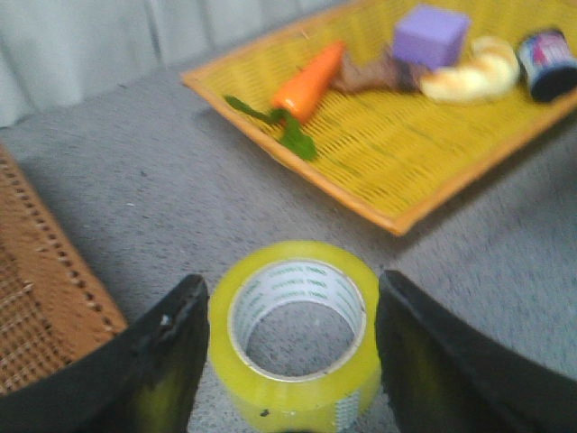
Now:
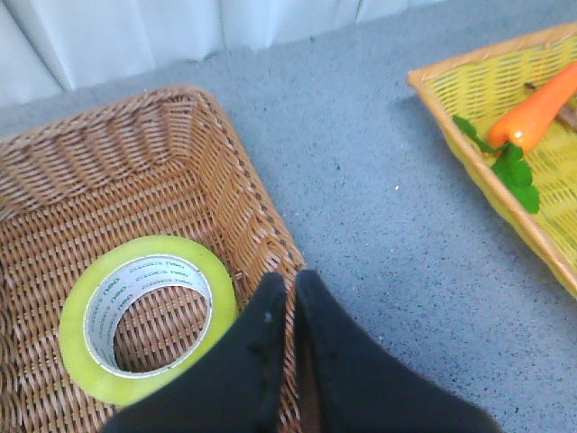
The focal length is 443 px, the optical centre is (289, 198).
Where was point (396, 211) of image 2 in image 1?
[199, 193]
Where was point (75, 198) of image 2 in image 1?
out of view
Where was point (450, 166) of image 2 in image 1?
[248, 147]
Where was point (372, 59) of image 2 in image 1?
[177, 87]
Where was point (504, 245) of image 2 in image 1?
[298, 193]
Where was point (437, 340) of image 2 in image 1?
hidden
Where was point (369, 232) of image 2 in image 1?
[172, 217]
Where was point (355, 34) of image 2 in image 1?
[161, 74]
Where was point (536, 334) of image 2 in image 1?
hidden
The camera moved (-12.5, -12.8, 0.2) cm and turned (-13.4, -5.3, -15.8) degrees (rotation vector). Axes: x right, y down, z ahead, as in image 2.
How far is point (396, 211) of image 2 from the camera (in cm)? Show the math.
Match in image 1: (199, 193)
Lens distortion: small
Without the rotation = (199, 193) rotated by (13.4, 5.3, 15.8) degrees = (258, 70)
Disparity in y = 70 - 211 = -141 px
Pixels from centre = 70 - 198 = -128 px
Depth = (focal length · move down - pixels from centre · move ahead) / disparity = (443 · (-12.8) - (-128) · 0.2) / (-141) = (-5670.4 - (-25.6)) / (-141) = -5644.8 / (-141) = 40.0 cm
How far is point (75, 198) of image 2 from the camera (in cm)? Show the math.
Match in image 1: out of view, so can't triangulate
Estimated depth ≈ 38.4 cm
